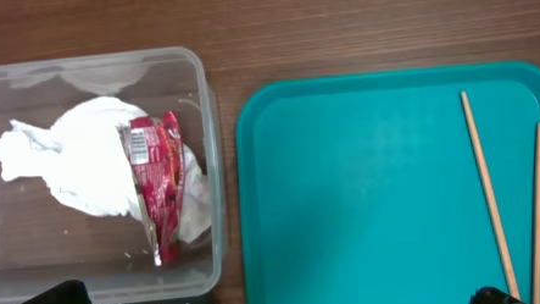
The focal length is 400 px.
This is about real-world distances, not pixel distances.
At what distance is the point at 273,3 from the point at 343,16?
0.231ft

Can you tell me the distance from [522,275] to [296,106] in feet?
0.871

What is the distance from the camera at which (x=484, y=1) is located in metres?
0.381

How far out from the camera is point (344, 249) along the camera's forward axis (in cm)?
37.5

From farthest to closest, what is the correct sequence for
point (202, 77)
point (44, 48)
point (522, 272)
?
point (44, 48) > point (522, 272) > point (202, 77)

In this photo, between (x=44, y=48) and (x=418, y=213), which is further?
(x=44, y=48)

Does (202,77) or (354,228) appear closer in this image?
(202,77)

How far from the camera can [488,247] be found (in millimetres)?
363

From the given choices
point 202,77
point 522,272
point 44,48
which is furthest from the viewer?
point 44,48

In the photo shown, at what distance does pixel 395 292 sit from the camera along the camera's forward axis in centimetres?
36.8

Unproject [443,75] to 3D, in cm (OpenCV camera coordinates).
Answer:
(16.3, -7.2, 36.9)

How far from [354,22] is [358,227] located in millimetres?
200

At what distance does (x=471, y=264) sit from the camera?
36.3cm

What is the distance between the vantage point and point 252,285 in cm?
37.6

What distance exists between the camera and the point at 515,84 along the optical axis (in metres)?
0.370

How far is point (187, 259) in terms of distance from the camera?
0.380m

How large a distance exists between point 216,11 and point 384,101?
0.624 feet

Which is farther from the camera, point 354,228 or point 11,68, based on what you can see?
point 354,228

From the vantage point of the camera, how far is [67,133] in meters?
0.378

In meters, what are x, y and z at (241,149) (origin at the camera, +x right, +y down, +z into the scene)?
(-0.027, -0.002, 0.383)

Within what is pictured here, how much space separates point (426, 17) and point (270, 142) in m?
0.195

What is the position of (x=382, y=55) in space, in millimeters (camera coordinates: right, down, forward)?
(110, -94, 386)

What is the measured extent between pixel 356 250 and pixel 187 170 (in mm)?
177
